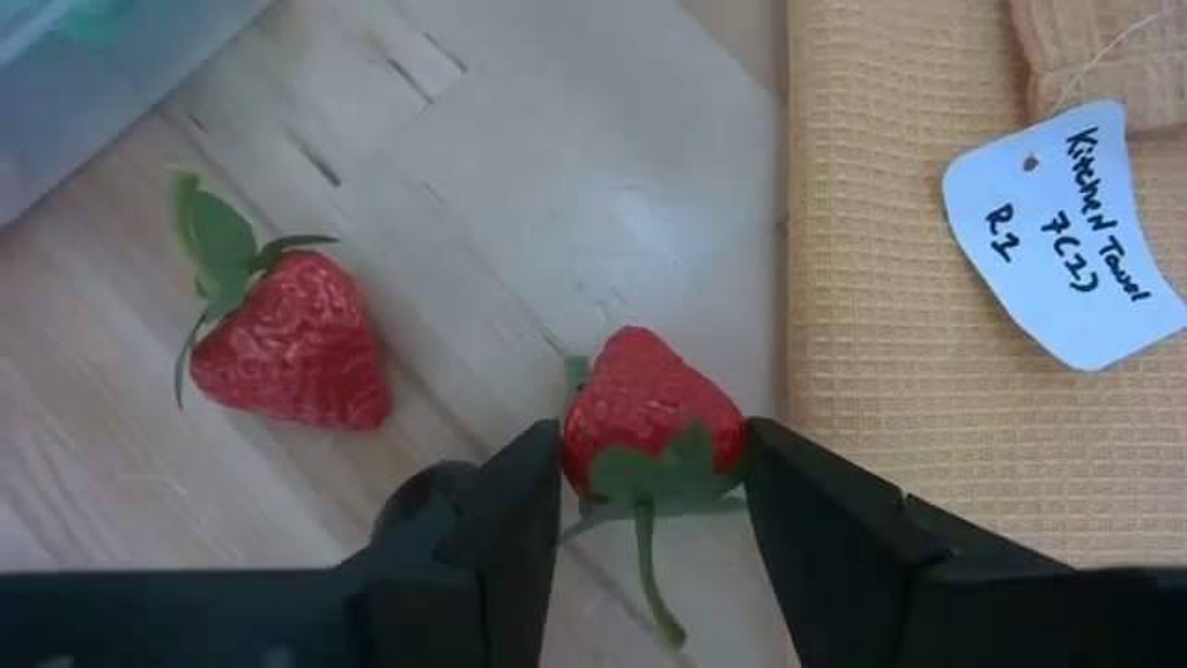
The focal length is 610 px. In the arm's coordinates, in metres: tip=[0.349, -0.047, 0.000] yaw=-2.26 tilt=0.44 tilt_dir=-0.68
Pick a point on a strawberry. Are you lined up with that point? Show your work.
Strawberry: at (648, 412)
Spot straight below the gripper: (654, 438)
Offset right in the image ≈ -0.002 m
Offset up in the image ≈ 0.004 m
Image right, in the arm's axes = (cos(yaw), sin(yaw)) = (cos(-2.26), sin(-2.26)) = (-0.636, -0.772)
Image up, in the arm's axes = (-sin(yaw), cos(yaw)) = (0.772, -0.636)
Move = offset right × image right + offset up × image up = -0.002 × (-0.636, -0.772) + 0.004 × (0.772, -0.636) = (0.004, -0.001) m
Target = tip + move = (0.349, -0.047) + (0.004, -0.001) = (0.353, -0.048) m
Distance to move = √(0.004² + (-0.001)²) = 0.004 m
Lined up (within 0.02 m)? 0.004 < 0.02, so yes
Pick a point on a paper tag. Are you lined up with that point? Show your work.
Paper tag: at (1078, 231)
Spot straight below the gripper: (654, 438)
Offset right in the image ≈ 0.086 m
Offset up in the image ≈ 0.040 m
Image right, in the arm's axes = (cos(yaw), sin(yaw)) = (cos(-2.26), sin(-2.26)) = (-0.636, -0.772)
Image up, in the arm's axes = (-sin(yaw), cos(yaw)) = (0.772, -0.636)
Move = offset right × image right + offset up × image up = 0.086 × (-0.636, -0.772) + 0.040 × (0.772, -0.636) = (-0.024, -0.092) m
Target = tip + move = (0.349, -0.047) + (-0.024, -0.092) = (0.325, -0.139) m
Distance to move = √((-0.024)² + (-0.092)²) = 0.095 m
Lined up (within 0.02 m)? 0.095 ≥ 0.02, so no
